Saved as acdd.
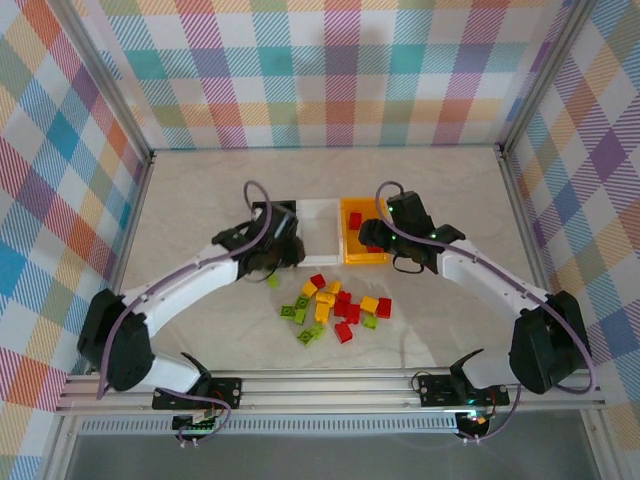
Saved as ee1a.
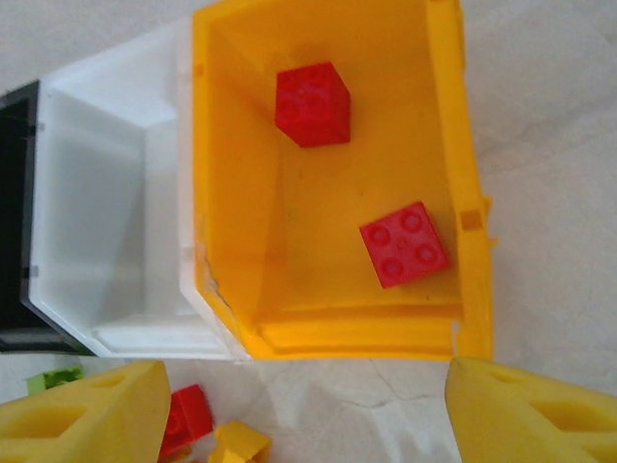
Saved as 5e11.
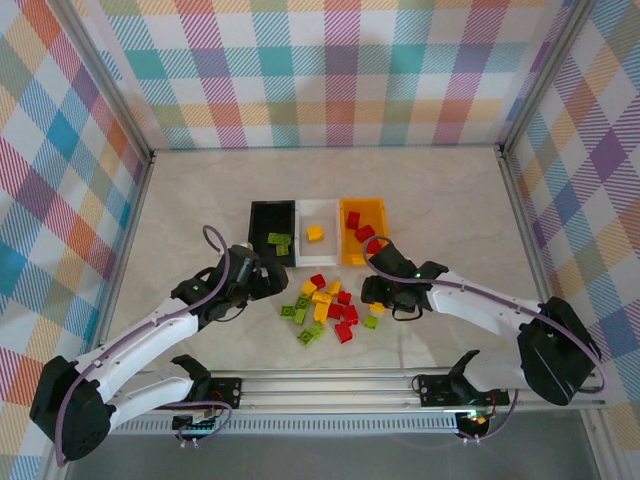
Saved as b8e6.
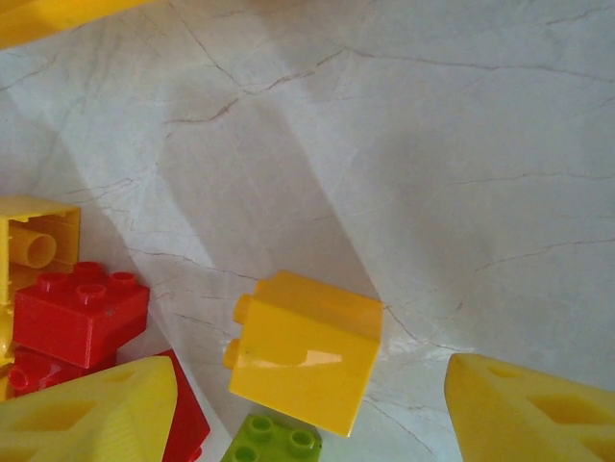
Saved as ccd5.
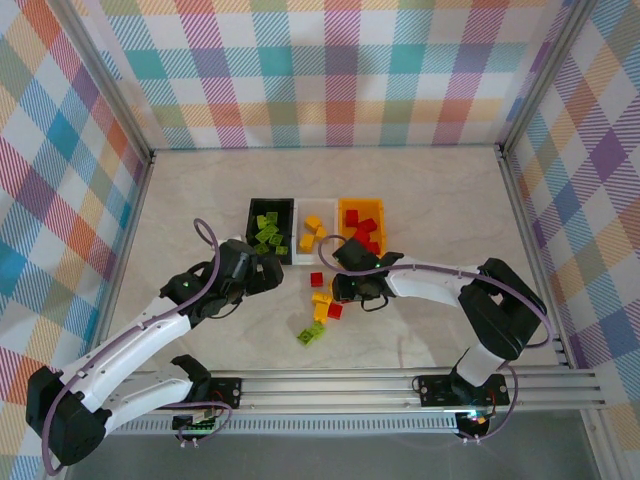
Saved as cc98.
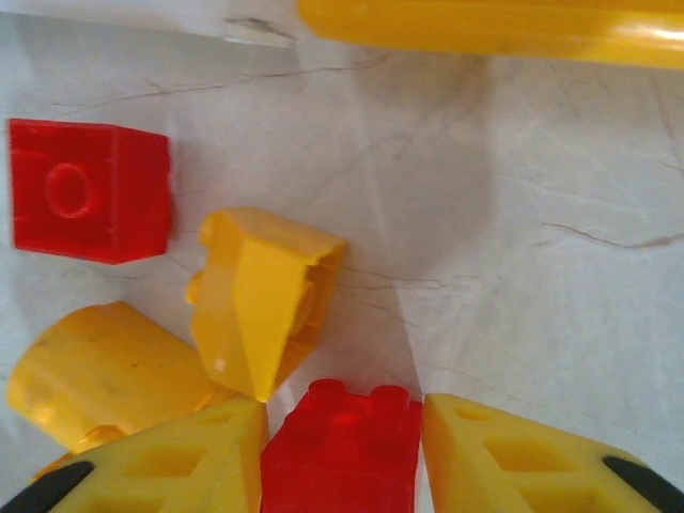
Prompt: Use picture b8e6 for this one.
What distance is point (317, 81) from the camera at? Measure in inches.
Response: 4.9 inches

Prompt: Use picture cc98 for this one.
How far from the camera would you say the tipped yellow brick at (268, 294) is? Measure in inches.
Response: 3.1 inches

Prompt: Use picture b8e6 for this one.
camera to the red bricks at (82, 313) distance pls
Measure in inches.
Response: 4.8 inches

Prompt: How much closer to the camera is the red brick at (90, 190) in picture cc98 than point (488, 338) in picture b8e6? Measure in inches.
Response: 1.0 inches

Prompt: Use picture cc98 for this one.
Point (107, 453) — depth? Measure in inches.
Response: 2.6 inches

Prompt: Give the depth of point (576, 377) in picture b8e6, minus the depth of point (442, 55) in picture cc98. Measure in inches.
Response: 1.0 inches

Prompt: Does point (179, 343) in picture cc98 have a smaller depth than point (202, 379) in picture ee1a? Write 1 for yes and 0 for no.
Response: 1

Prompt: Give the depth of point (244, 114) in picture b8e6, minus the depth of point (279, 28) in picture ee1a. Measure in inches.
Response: -2.8 inches

